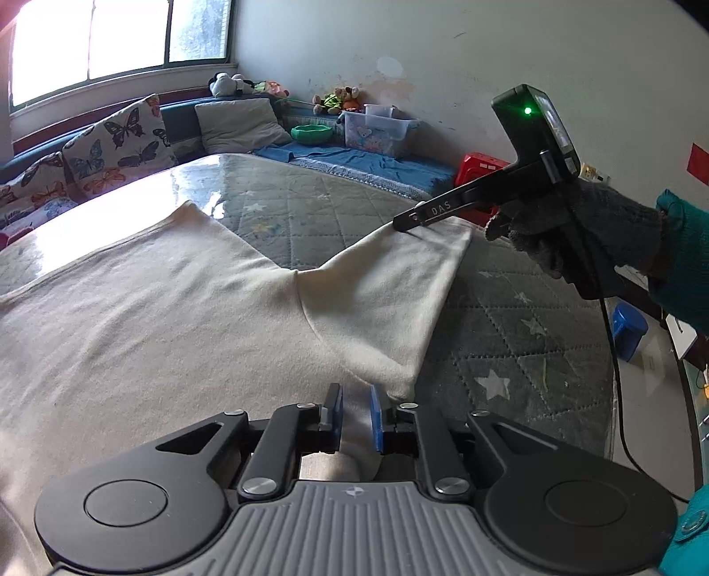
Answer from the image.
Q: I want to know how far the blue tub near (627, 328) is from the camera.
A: Roughly 115.8 centimetres.
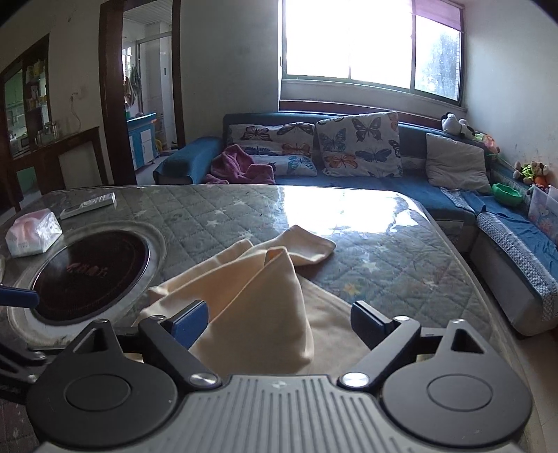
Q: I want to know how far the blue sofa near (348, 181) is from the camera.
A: Roughly 155.6 centimetres.
